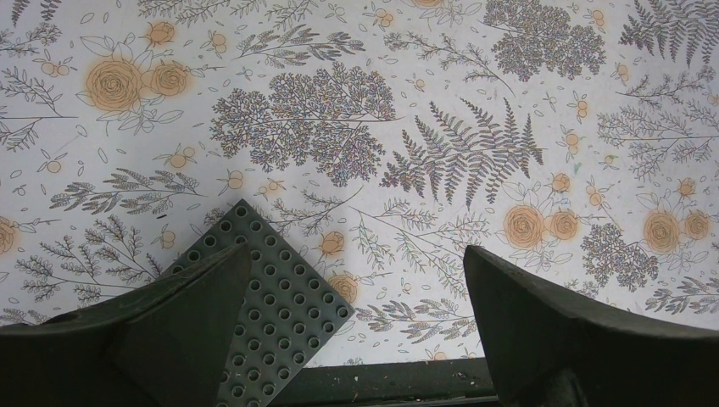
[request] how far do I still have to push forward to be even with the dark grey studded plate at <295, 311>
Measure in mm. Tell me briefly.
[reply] About 40 mm along the axis.
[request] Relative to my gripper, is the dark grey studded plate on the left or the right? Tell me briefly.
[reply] The dark grey studded plate? left.
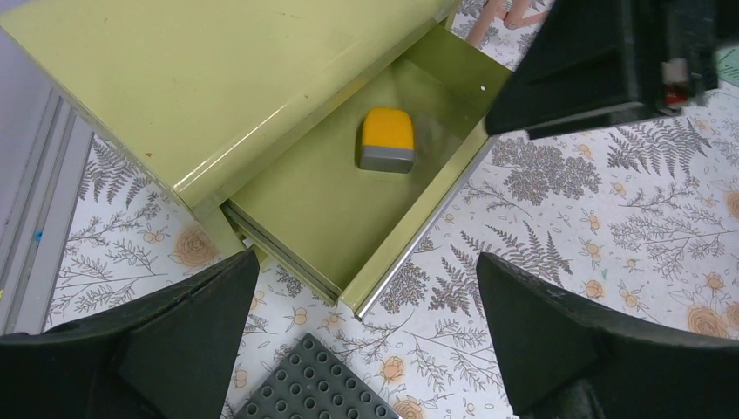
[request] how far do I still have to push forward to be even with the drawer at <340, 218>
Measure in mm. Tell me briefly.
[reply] About 103 mm along the axis.
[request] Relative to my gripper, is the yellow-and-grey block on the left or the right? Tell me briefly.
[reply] The yellow-and-grey block? right.
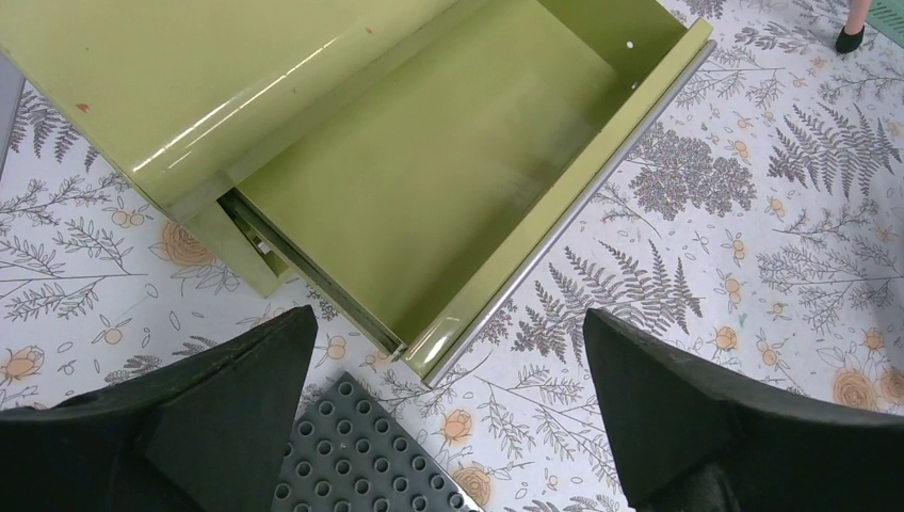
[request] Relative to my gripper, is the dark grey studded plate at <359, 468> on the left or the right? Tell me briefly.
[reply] The dark grey studded plate? left.
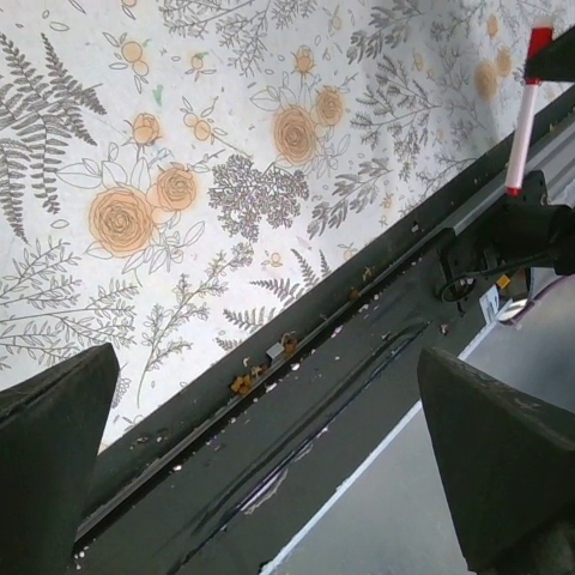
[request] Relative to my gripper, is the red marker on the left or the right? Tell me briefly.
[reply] The red marker? right.
